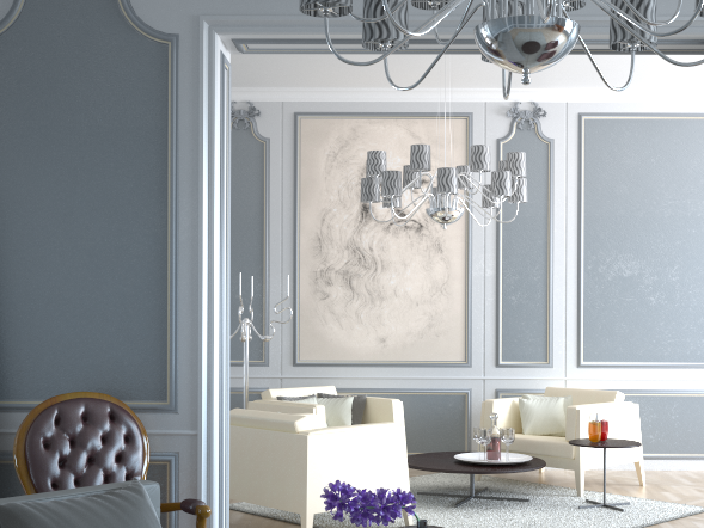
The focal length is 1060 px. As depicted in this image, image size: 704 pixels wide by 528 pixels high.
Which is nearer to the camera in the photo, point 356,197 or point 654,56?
point 654,56

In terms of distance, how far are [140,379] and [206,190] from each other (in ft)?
2.51

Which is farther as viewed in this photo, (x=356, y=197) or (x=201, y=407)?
(x=356, y=197)

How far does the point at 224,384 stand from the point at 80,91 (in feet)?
4.13

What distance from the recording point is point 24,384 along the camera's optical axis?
408 centimetres

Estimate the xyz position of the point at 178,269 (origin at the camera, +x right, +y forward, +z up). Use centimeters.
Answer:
(-66, 407, -2)

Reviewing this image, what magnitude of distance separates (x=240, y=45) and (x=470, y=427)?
13.6 ft

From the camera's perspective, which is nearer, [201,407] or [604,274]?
[201,407]

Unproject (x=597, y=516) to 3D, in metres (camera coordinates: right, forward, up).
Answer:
(1.35, 5.72, -1.39)

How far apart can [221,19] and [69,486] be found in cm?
182

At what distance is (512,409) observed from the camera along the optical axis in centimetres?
706

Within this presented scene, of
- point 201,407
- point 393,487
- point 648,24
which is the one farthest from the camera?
point 393,487

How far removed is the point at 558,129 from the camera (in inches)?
302

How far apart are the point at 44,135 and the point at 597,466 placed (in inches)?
157

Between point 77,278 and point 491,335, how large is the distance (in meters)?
4.12

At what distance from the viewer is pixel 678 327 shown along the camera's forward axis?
24.8 ft

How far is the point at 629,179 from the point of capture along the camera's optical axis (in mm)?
7640

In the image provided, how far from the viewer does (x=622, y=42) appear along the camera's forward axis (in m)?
2.65

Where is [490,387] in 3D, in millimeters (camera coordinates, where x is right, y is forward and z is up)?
(1004, 7609, -895)

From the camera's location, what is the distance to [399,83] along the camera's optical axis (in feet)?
24.6

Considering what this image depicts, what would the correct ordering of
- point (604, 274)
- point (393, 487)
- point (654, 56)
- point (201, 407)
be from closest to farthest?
point (201, 407), point (393, 487), point (654, 56), point (604, 274)

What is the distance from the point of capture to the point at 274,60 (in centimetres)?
688

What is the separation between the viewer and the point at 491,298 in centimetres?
764
